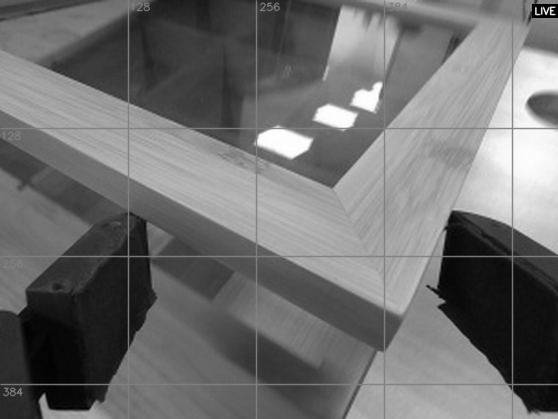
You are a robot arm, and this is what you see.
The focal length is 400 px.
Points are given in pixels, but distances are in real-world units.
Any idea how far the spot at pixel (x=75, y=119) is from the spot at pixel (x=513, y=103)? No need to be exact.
Best guess: 324 millimetres.

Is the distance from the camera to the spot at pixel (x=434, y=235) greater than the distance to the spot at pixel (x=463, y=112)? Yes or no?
No.

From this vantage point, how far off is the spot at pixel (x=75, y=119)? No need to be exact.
Looks like 100 millimetres.

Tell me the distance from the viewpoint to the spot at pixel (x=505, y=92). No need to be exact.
The spot at pixel (x=505, y=92) sits about 325 millimetres away.

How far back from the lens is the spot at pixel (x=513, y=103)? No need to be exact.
About 316 millimetres.

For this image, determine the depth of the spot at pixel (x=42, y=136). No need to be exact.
Roughly 97 millimetres from the viewpoint.

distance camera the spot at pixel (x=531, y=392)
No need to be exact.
70 millimetres, roughly.

